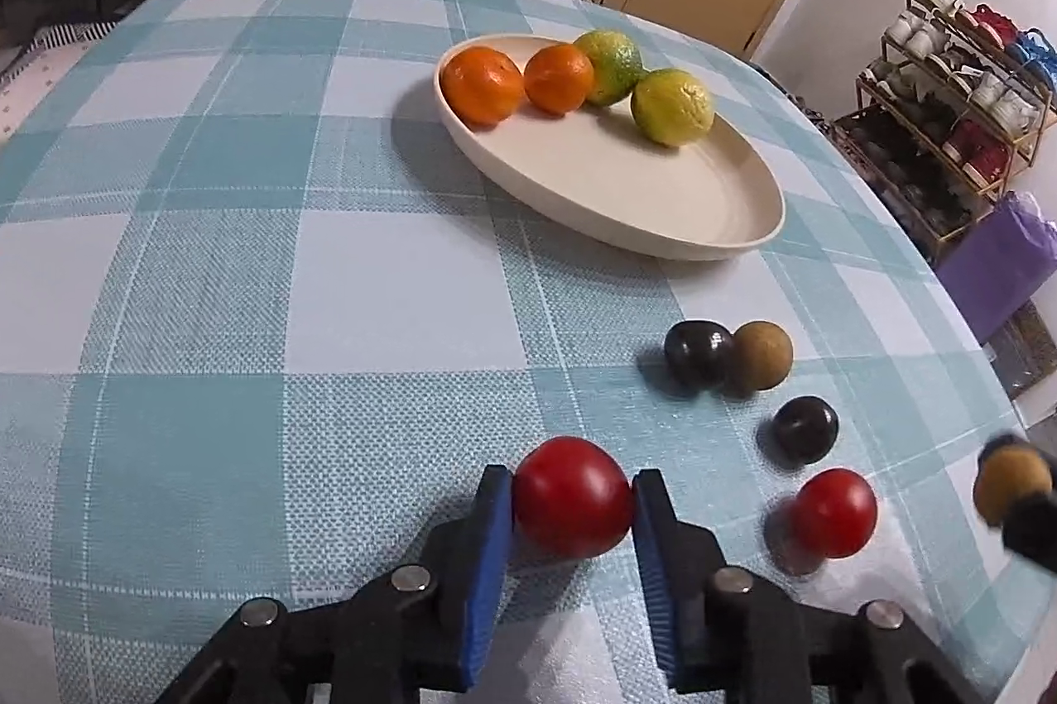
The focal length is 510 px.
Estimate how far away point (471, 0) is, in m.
0.353
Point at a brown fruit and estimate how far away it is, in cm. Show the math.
Location: (762, 354)
Endpoints: (761, 321), (761, 391)
Size in pixels = 391 - 321 = 70 px
True size ≈ 2.5 cm
Distance = focal length × true size / size in pixels = 510 × 2.5 / 70 = 18.2 cm
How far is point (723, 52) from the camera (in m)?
0.537
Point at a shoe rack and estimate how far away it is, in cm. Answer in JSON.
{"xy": [968, 106], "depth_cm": 105.2}
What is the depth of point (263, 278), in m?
0.138
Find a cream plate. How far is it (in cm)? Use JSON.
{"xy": [670, 205], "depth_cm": 24.0}
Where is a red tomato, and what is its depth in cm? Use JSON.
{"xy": [572, 509], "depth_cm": 10.9}
